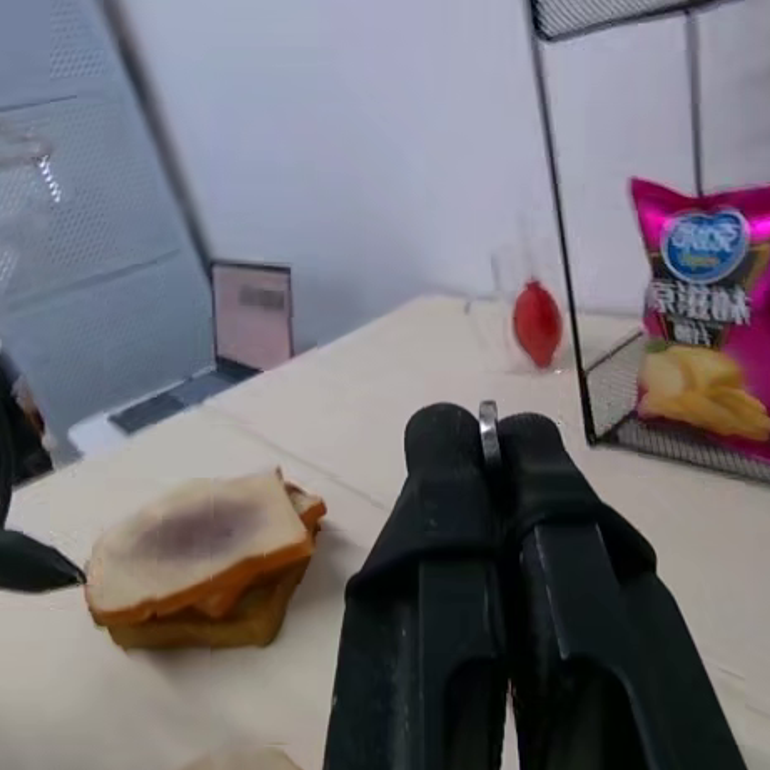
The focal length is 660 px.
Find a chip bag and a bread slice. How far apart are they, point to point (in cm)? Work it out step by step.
Chip bag: at (737, 256), depth: about 40.4 cm
Bread slice: at (214, 538), depth: about 41.9 cm
Gap in the image plane: about 37.6 cm
Depth gap = 41.9 - 40.4 = 1.5 cm
Straight-line distance = sqrt(gap in the image plane^2 + depth gap^2) = sqrt(37.6^2 + 1.5^2) = 37.6 cm
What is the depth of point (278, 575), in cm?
43.2
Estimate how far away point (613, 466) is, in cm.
49.5
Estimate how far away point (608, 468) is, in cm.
49.5
